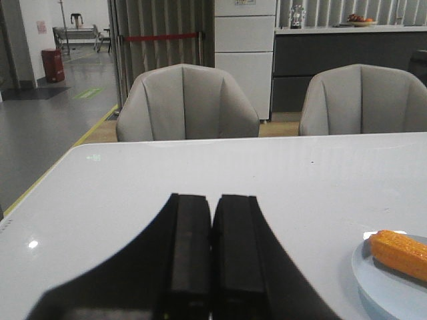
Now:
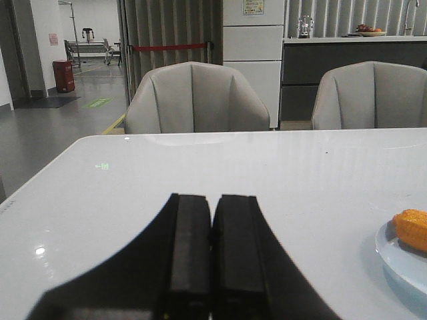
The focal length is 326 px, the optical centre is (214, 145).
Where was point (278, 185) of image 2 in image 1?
[265, 199]
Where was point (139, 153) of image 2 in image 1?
[132, 163]
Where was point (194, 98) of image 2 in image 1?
[185, 101]
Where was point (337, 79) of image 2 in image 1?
[325, 83]
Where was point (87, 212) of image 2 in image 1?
[84, 231]
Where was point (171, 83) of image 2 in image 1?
[163, 87]
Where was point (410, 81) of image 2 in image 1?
[395, 84]
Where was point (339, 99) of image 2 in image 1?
[327, 102]
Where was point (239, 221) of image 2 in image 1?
on the gripper
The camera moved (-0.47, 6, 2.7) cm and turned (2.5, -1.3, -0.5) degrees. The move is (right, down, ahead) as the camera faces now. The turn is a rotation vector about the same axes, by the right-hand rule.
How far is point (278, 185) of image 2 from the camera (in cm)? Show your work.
Match in image 1: (265, 199)
Lens distortion: small
Corrected for the turn = (265, 199) rotated by (-2.5, 1.3, 0.5) degrees = (273, 214)
Parallax in y = 214 - 185 = 29 px
Pixels from centre = 214 - 145 = 69 px
Depth = (focal length * move down - pixels from centre * move ahead) / parallax = (326 * 6 - 69 * 2.7) / 29 = (1956 - 186.3) / 29 = 1769.7 / 29 = 61.0 cm
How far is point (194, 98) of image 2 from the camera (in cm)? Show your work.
Match in image 1: (185, 101)
Lens distortion: small
Corrected for the turn = (185, 101) rotated by (-2.5, 1.3, 0.5) degrees = (193, 115)
Parallax in y = 115 - 98 = 17 px
Pixels from centre = 115 - 145 = -30 px
Depth = (focal length * move down - pixels from centre * move ahead) / parallax = (326 * 6 - (-30) * 2.7) / 17 = (1956 - (-81)) / 17 = 2037 / 17 = 119.8 cm
